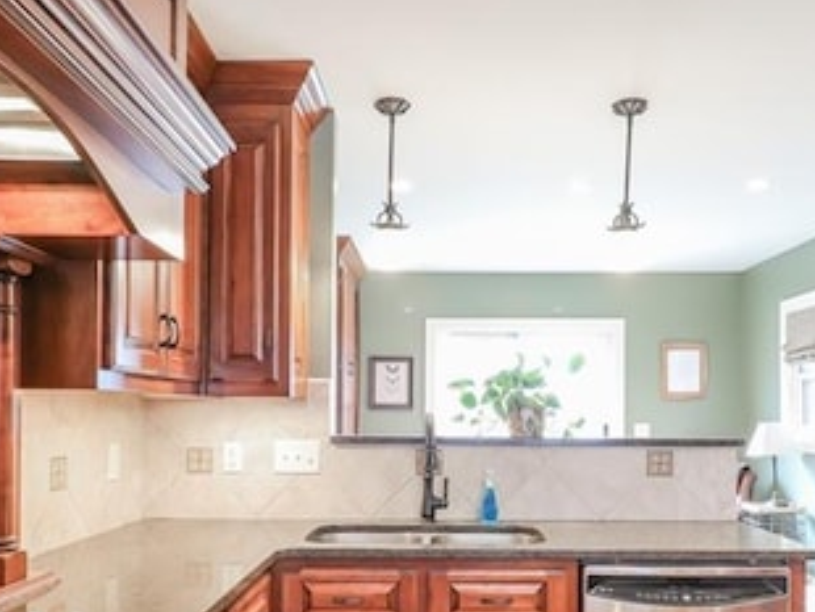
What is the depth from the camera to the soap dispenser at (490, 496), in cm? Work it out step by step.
Opposite edges: (488, 473), (488, 525)
Real span parallel to the image plane ~ 18.8 cm
Span in pixels = 525 - 473 = 52 px
Focal length ~ 760 px
Depth = focal length * real span / span in pixels = 760 * 18.8 / 52 = 274.8 cm
